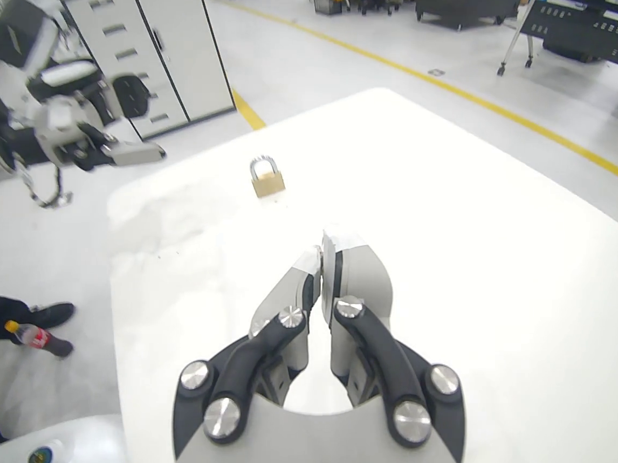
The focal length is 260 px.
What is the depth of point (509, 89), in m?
1.896
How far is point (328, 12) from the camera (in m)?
3.951
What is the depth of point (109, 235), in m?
0.380
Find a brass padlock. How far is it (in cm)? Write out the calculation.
Pixel: (266, 179)
Endpoints: (251, 179), (279, 170)
Apparent span = sqrt((279 - 251)**2 + (179 - 170)**2) = 29 px
Actual span ~ 4.3 cm
Distance from the camera = focal length * actual span / apparent span = 260 * 4.3 / 29 = 38.6 cm
